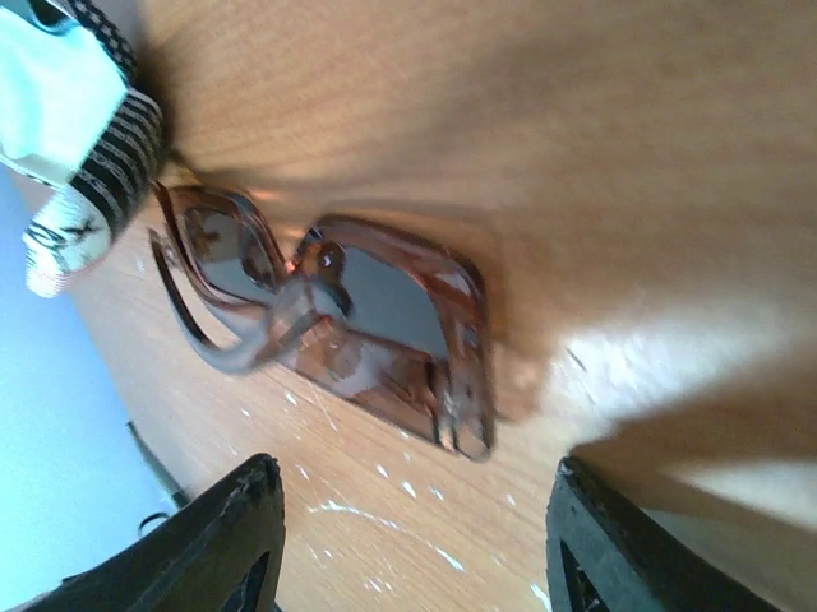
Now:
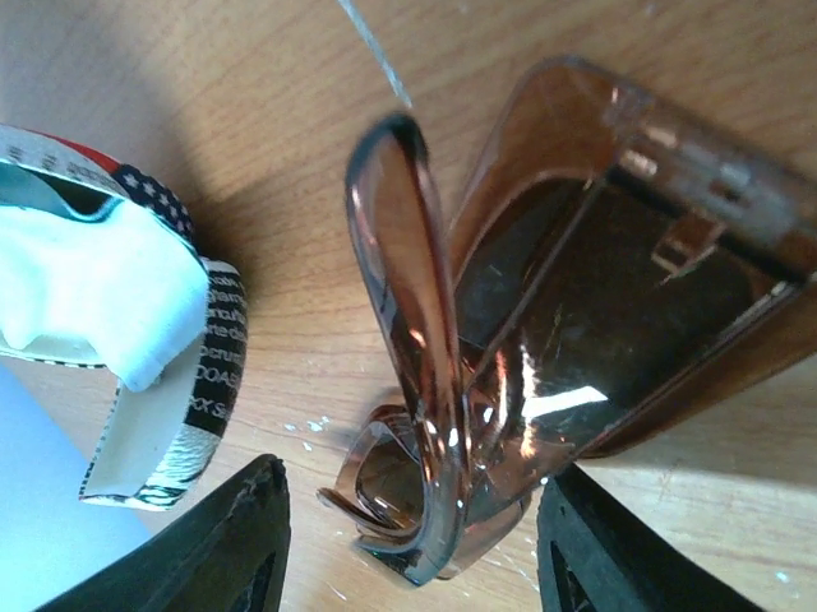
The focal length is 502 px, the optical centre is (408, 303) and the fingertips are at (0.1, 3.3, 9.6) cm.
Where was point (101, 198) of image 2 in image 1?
[59, 14]
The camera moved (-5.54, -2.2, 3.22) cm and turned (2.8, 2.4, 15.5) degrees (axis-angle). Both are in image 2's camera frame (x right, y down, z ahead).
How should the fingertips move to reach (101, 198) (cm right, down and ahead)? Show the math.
Same point in image 1: (59, 14)
Lens distortion: small
With the camera's turn undone = (59, 14) rotated by (-2.8, -2.4, -15.5) degrees = (-28, 143)
Parallax in x = -28 - 101 = -129 px
Pixels from centre = -28 - 408 = -436 px
Depth = (focal length * move right - pixels from centre * move ahead) / parallax = (502 * (-5.54) - (-436) * 3.22) / (-129) = (-2781.08 - (-1403.92)) / (-129) = -1377.16 / (-129) = 10.7 cm
Right of the camera = (x - centre x) * depth / focal length = (101 - 408) * 10.7 / 502 = -6.5 cm
Down from the camera = (y - centre y) * depth / focal length = (198 - 303) * 10.7 / 502 = -2.2 cm
Offset = (right, down, depth) - fingertips = (-6.5, -2.2, 10.7) - (0.1, 3.3, 9.6) = (-6.6, -5.5, 1.1) cm
Between the fingers? no
